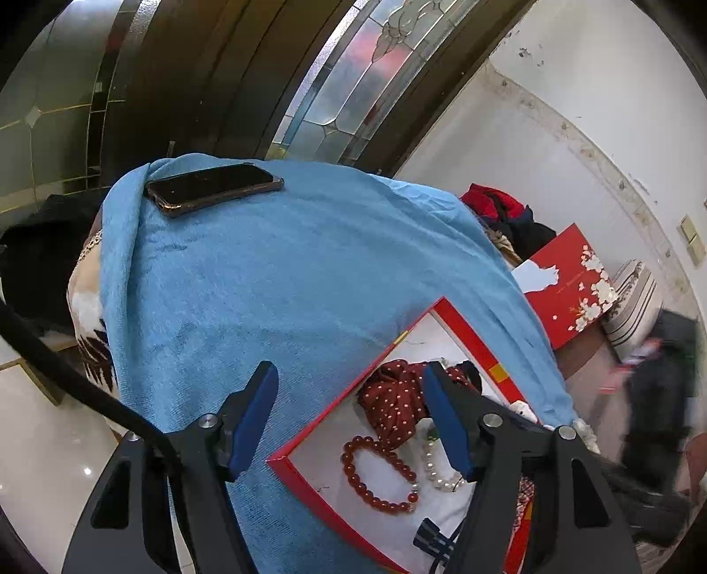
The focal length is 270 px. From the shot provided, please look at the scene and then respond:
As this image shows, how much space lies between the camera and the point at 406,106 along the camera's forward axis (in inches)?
29.98

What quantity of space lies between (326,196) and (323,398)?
0.885ft

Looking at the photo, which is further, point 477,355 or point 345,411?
point 477,355

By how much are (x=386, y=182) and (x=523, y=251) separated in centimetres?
45.7

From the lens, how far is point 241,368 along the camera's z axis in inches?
6.38

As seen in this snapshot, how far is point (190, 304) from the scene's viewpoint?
0.17 meters

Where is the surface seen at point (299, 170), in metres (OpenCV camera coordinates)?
(-0.077, -0.184, 0.369)

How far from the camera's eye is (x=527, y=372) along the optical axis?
0.39 meters

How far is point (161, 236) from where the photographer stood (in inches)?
7.45

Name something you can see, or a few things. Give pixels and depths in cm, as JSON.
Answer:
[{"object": "black phone", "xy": [212, 188], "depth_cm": 24.2}, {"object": "blue cloth", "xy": [287, 287], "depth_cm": 22.3}, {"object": "red gift box", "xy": [570, 287], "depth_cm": 50.0}]

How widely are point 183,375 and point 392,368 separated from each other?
14.5cm

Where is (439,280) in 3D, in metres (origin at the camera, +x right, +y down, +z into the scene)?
(0.129, -0.022, 0.387)

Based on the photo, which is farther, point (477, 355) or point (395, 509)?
point (477, 355)

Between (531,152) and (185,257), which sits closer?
(185,257)

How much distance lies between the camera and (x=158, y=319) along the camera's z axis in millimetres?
151

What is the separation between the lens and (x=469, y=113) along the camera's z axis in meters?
0.84

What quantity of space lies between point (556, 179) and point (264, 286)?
100.1 cm

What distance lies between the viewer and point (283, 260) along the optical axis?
239 mm
